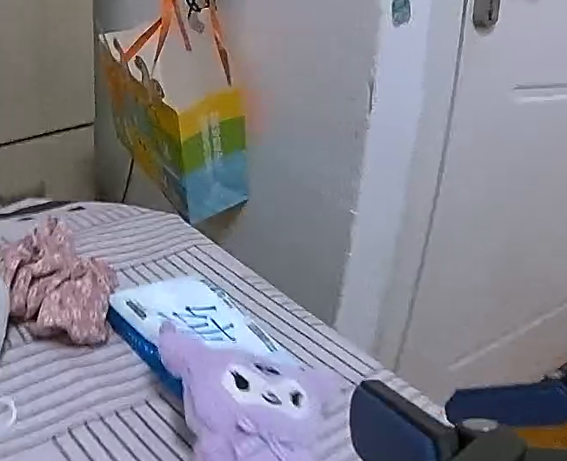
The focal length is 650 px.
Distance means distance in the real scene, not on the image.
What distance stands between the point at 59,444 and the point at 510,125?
793 mm

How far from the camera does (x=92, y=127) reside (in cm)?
121.7

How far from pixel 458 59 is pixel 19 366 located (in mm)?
641

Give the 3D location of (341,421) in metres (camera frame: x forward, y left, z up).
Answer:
(0.361, -0.036, -0.108)

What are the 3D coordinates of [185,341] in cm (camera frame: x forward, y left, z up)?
(33.2, 5.0, -5.8)

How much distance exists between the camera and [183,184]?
2.796 feet

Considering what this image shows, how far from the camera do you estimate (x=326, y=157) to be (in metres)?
0.793

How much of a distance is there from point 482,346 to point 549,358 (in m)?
0.372

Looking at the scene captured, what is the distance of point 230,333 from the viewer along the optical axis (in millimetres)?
391

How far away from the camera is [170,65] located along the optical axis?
81.4 centimetres

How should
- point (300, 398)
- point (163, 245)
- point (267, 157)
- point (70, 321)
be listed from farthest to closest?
point (267, 157) → point (163, 245) → point (70, 321) → point (300, 398)

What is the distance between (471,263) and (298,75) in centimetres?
41.3

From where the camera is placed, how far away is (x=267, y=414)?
305mm

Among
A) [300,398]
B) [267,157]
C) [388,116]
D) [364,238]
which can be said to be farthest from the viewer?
[267,157]

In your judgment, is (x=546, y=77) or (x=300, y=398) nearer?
(x=300, y=398)

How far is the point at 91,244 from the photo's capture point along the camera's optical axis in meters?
0.507

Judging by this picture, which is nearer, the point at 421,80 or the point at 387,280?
the point at 421,80

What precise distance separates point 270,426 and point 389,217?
1.799 feet

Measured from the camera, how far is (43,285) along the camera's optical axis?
37.7 cm

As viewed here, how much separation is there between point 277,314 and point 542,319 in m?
0.989

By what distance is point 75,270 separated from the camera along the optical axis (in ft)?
1.300

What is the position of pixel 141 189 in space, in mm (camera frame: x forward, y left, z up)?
(1209, 268, 79)

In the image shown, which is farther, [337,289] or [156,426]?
[337,289]
